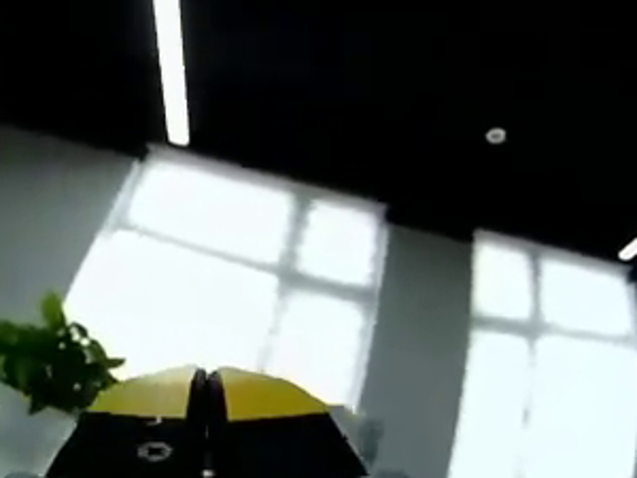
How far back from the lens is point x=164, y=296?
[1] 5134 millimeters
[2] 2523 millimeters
2
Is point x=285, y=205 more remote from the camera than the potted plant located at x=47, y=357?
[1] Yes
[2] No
1
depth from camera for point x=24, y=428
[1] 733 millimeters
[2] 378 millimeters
1
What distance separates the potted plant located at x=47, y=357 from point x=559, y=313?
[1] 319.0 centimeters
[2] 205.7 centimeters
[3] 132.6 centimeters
1
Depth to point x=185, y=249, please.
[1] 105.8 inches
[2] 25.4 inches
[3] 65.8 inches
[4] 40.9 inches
1
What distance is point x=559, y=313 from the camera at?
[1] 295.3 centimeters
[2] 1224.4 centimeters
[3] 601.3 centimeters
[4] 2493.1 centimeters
1
